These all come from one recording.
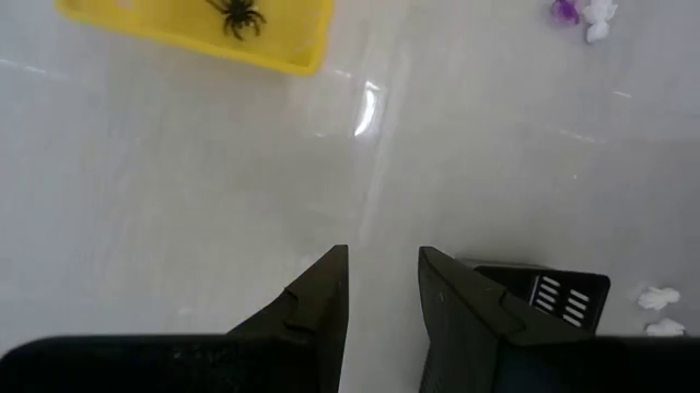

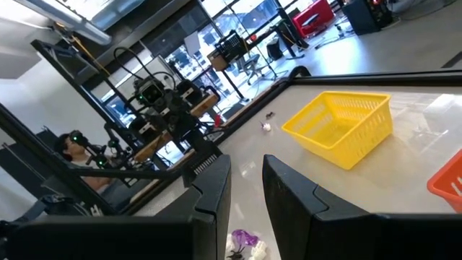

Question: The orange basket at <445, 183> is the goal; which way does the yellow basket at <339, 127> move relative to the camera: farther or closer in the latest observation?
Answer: closer

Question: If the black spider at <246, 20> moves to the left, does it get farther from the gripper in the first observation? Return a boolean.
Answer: true

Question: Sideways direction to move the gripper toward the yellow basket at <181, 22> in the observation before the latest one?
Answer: left

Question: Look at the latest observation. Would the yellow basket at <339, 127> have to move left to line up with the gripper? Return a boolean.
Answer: true

